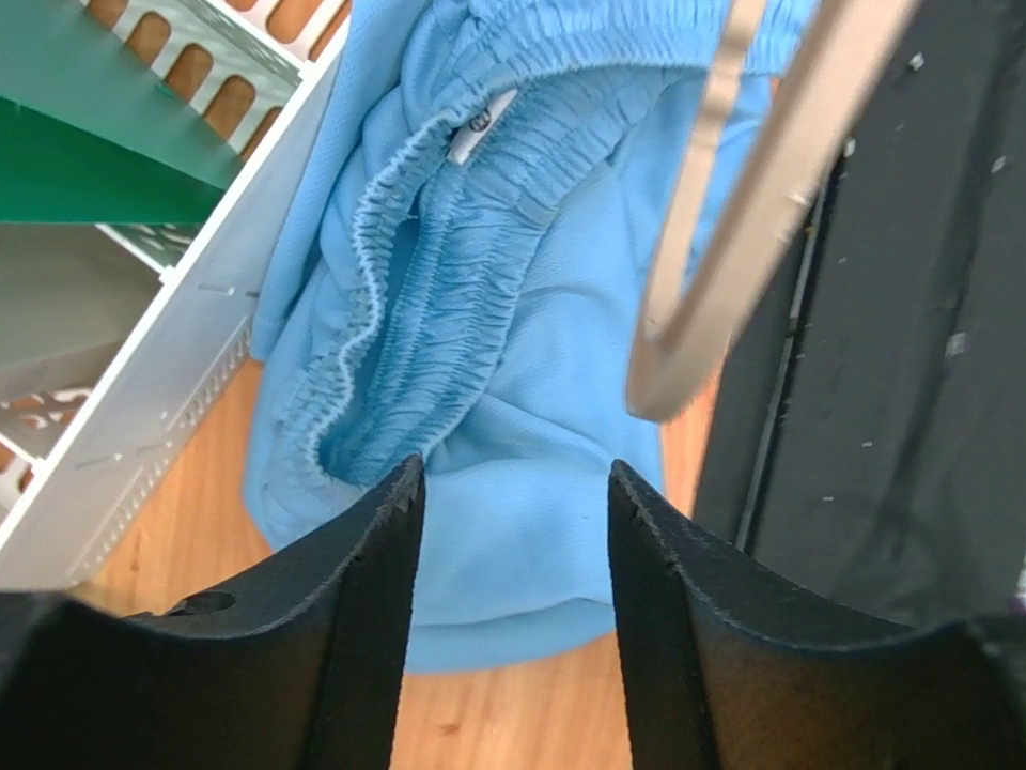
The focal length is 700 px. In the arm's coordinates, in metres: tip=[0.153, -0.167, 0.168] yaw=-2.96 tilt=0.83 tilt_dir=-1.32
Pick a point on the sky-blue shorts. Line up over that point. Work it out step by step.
Sky-blue shorts: pixel (501, 370)
Going straight down, the gripper lands at: (545, 424)
Offset right in the image ≈ -0.018 m
Offset up in the image ≈ 0.022 m
Image right, in the arm's axes = (cos(yaw), sin(yaw)) = (cos(-2.96), sin(-2.96)) = (-0.984, -0.181)
Image up, in the arm's axes = (-sin(yaw), cos(yaw)) = (0.181, -0.984)
Move = offset right · image right + offset up · image up = -0.018 · (-0.984, -0.181) + 0.022 · (0.181, -0.984) = (0.022, -0.018) m
New position = tip + move = (0.153, -0.167) + (0.022, -0.018) = (0.175, -0.185) m
Length of the move = √(0.022² + (-0.018)²) = 0.028 m
Lined up before moving (within 0.02 m)? 0.028 ≥ 0.02, so no
